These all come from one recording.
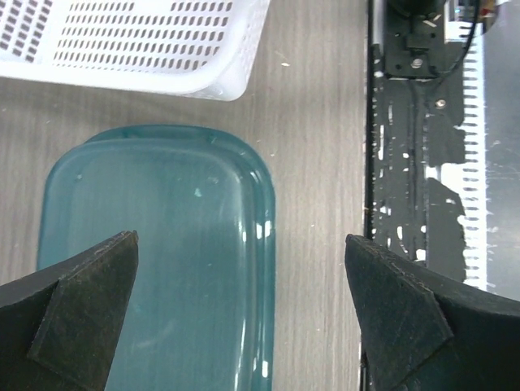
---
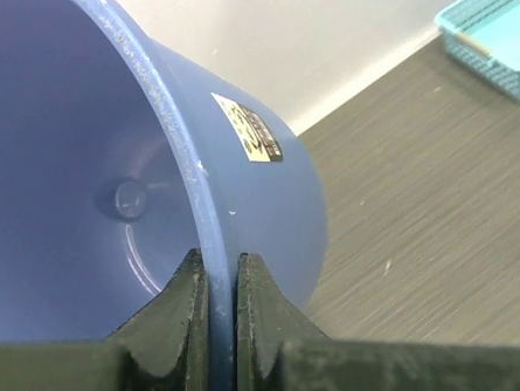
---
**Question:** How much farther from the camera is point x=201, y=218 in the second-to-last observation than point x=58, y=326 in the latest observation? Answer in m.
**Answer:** 0.061 metres

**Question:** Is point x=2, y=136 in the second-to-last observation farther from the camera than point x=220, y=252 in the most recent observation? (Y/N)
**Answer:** Y

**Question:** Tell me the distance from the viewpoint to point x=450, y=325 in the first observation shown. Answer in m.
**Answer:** 0.075 metres

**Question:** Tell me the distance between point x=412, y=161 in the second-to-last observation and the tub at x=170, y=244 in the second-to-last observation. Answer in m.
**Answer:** 0.288 metres

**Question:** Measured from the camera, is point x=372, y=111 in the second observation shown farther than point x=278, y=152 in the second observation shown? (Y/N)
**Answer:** Y

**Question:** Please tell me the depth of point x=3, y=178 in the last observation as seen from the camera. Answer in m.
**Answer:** 0.246 metres

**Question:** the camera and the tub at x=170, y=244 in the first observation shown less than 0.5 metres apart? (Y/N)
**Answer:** Y

